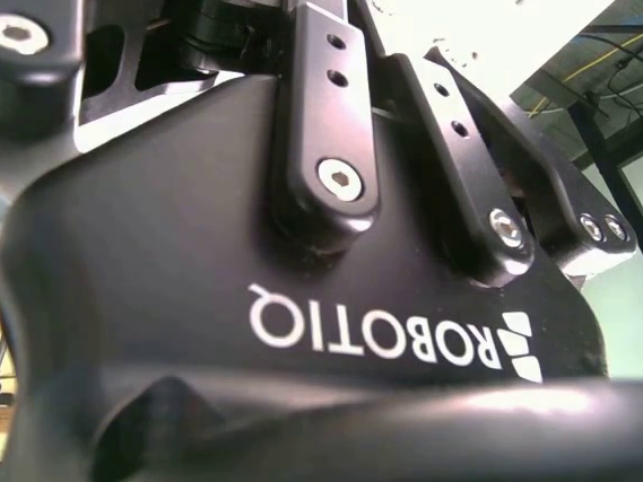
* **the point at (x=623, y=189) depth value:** 122.1 centimeters
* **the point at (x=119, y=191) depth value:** 6.5 centimeters
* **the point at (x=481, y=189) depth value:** 9.1 centimeters
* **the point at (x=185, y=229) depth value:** 6.6 centimeters
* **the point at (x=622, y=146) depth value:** 126.9 centimeters
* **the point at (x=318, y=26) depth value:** 10.5 centimeters
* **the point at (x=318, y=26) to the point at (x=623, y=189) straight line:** 139.6 centimeters
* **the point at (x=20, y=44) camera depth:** 6.5 centimeters
